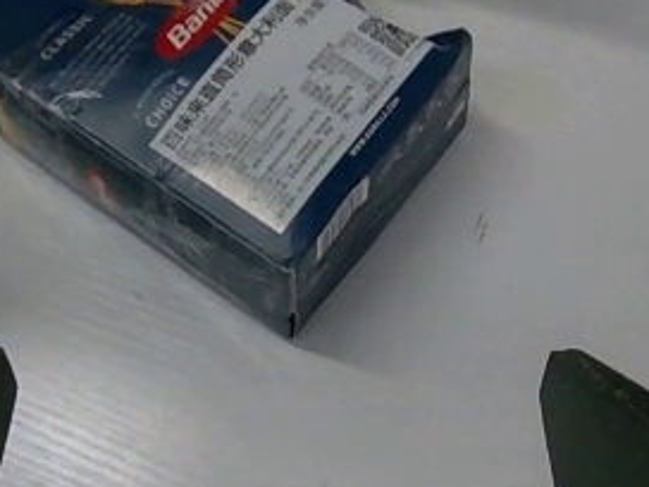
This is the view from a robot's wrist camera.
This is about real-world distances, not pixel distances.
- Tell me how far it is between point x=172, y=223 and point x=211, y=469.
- 105 millimetres
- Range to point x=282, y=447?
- 400 millimetres
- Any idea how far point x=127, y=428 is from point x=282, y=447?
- 67 millimetres
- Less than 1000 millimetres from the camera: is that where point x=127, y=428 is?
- yep
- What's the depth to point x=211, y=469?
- 396 millimetres
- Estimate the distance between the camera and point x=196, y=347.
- 416 millimetres
